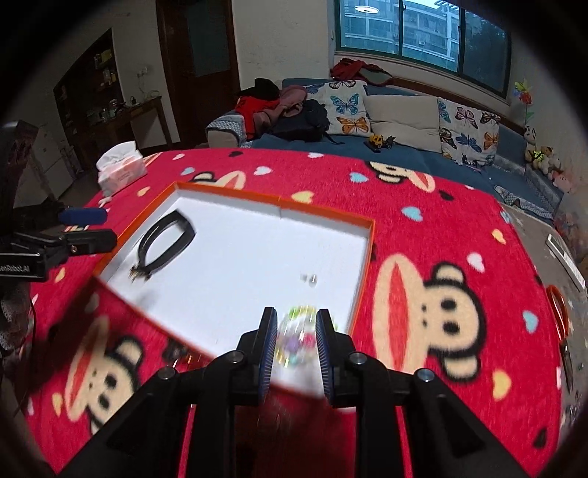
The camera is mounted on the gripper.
What is the depth value of the spot at 149,217? [metres] Number only. 0.277
How far does the spot at 224,74 lie from the point of view of this shot? [metres] Number only. 1.624
Estimate the camera's range to the tiny pearl stud near 312,278. [metres] Number only. 0.226
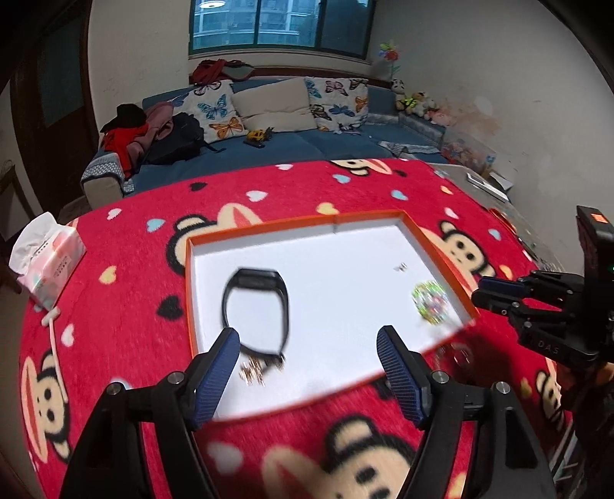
What is the depth value of the red cartoon-monkey cloth near 115,306? [metres] Number only. 0.203
How far does the black wristband near 286,303 lie from the point of view of this shot? [metres] Number only. 0.231
Estimate the camera's range to the spot at 394,288. [metres] Number only. 0.267
